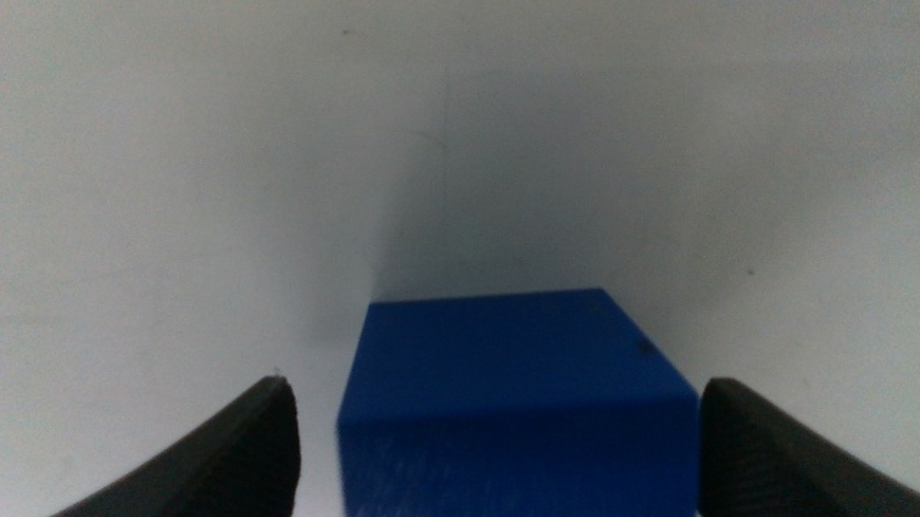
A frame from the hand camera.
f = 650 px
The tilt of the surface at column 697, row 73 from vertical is 90 degrees.
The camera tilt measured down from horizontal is 77 degrees.
